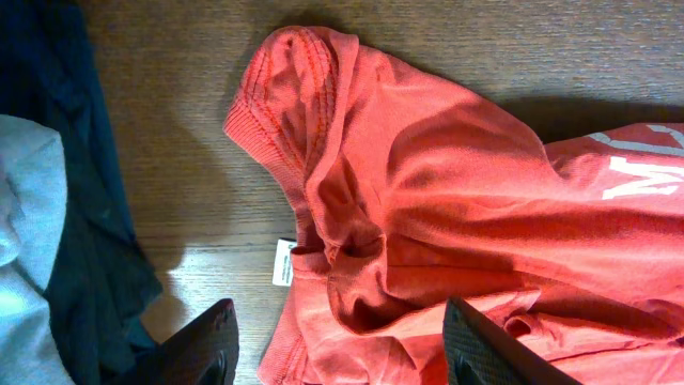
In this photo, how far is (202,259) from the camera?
7.96 inches

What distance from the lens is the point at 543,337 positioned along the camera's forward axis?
18.6cm

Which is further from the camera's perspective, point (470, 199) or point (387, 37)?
point (470, 199)

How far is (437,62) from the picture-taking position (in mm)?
149

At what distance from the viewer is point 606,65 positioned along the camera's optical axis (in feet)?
0.485

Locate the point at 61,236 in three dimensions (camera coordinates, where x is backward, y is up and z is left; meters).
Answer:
(-0.138, -0.018, 0.113)

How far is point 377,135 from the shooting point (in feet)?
0.512

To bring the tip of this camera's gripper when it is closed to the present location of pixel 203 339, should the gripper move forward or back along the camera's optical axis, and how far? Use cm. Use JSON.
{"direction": "back", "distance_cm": 2.2}

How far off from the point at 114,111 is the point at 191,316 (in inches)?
5.28

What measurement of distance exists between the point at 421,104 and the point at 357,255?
0.074 meters

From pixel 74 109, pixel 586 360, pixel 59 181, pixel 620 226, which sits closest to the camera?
pixel 59 181

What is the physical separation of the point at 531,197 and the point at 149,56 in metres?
0.183

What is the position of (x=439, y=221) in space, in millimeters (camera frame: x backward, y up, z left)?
(-172, -14, -48)

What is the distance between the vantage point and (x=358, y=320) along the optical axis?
174 millimetres

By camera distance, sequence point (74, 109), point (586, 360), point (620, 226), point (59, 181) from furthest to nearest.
point (586, 360) > point (620, 226) > point (74, 109) > point (59, 181)

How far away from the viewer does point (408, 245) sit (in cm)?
17.8

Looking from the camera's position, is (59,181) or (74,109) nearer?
(59,181)

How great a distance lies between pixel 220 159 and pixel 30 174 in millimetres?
73

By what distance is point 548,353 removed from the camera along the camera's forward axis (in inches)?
7.65

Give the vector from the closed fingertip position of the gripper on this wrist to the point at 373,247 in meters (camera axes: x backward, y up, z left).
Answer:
(-0.065, 0.009, -0.015)

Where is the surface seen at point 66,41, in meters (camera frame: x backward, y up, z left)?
(-0.136, 0.060, 0.110)

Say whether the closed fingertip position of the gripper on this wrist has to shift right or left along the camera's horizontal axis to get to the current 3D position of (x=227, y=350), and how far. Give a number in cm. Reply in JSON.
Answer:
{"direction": "left", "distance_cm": 2.8}

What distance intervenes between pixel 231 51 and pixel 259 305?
149 mm

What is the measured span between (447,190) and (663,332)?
152mm

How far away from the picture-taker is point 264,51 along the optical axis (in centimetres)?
13.9

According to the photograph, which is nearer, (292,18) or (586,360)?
(292,18)

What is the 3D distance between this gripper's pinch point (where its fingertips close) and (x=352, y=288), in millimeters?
65
